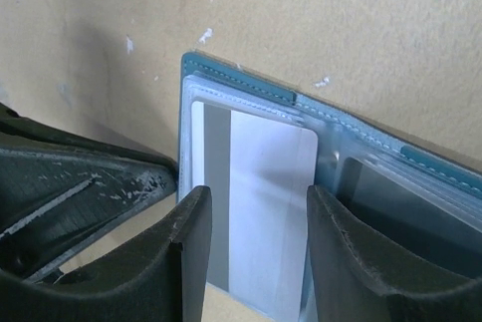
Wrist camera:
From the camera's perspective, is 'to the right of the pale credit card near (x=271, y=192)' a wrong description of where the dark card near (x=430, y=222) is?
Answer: no
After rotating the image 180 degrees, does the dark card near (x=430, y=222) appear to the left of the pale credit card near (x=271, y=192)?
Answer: yes
